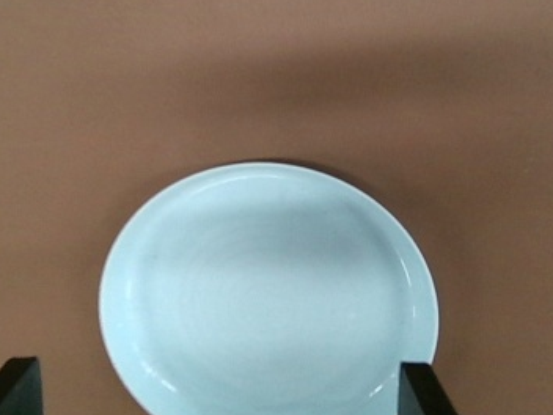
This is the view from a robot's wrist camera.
[INFO] depth of pixel (85, 194): 34 centimeters
[INFO] camera range to pixel (395, 277): 33 centimeters
[INFO] which farther the plate @ (267, 304) or pixel (176, 36): The plate @ (267, 304)
[INFO] depth to pixel (87, 390): 39 centimeters
